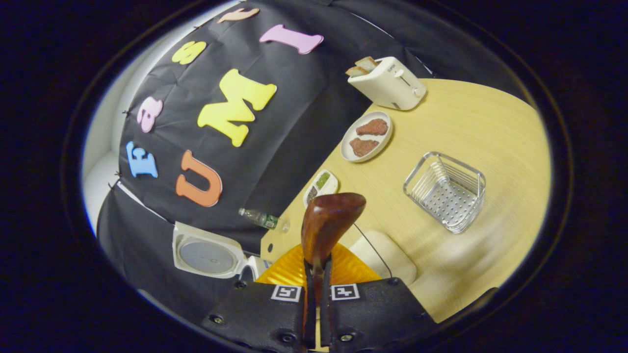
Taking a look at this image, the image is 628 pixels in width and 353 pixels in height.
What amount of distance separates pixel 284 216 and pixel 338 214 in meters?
0.693

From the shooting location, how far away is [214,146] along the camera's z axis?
65.3cm

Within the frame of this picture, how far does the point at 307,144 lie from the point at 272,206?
41.5 cm

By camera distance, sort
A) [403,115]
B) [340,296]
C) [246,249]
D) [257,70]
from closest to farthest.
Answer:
[340,296] → [403,115] → [257,70] → [246,249]

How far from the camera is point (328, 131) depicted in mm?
676

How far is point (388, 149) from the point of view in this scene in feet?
1.262

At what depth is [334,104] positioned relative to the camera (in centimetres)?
62.0

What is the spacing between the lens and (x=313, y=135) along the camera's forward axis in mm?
679

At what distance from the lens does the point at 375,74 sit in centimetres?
28.4

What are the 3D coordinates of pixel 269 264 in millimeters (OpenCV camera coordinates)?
(-125, 257, 354)

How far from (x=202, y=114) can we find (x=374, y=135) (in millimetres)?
788

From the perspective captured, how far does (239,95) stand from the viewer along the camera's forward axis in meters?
0.568

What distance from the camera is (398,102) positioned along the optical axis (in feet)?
1.093

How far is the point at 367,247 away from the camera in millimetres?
262

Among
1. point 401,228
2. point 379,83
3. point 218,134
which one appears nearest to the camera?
point 401,228

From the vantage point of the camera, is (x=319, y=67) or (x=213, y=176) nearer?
(x=319, y=67)

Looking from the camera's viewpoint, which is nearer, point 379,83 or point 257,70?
point 379,83

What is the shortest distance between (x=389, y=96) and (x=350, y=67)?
384mm

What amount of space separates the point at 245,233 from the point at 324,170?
27.29 inches

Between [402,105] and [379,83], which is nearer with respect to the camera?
[379,83]

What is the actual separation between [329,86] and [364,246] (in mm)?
684

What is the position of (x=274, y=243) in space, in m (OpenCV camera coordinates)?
(-0.194, 0.340, 0.671)

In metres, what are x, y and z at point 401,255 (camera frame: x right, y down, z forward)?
(0.143, 0.144, 0.208)
